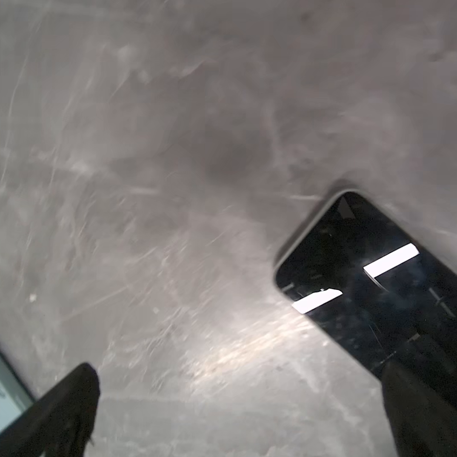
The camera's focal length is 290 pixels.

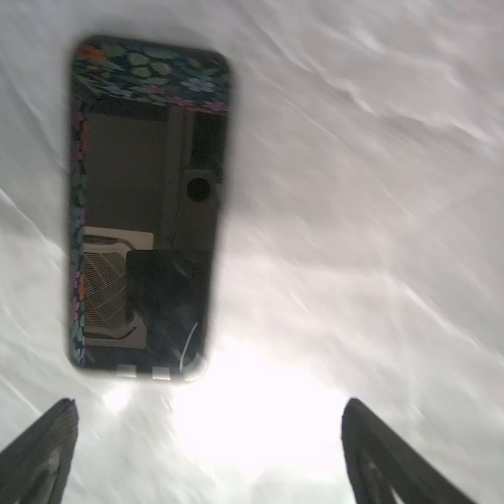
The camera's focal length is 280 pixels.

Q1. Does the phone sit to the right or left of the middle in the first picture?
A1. right

